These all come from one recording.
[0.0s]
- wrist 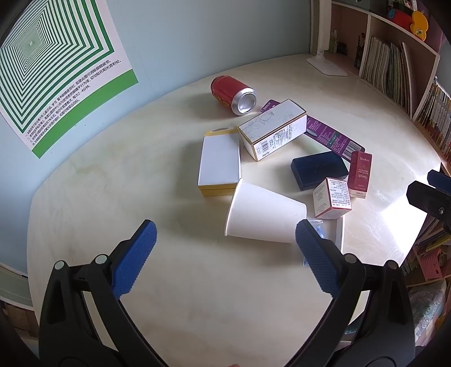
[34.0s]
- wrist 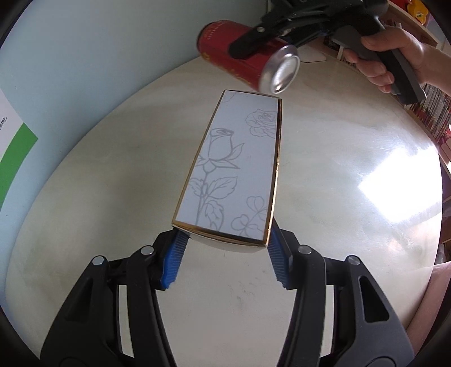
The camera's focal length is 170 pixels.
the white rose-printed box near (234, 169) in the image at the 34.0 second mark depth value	92 mm
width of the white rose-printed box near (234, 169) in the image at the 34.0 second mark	46 mm
